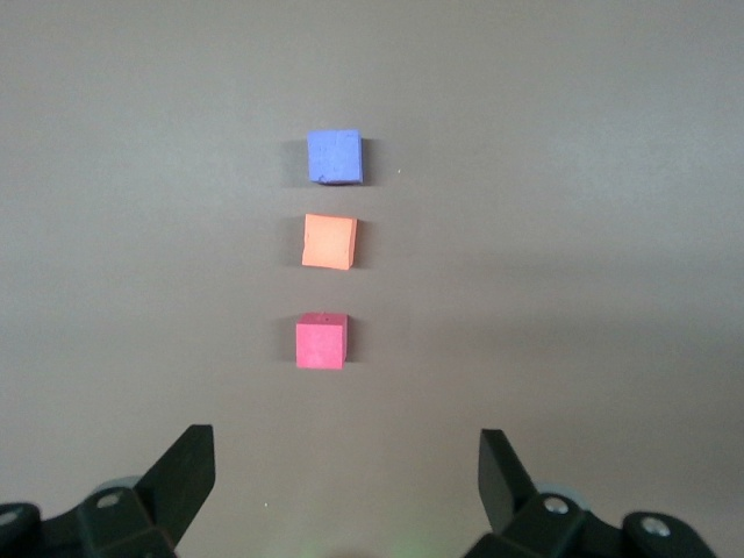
The width across the orange block works out to 60 millimetres.
The orange block sits 553 millimetres from the camera.
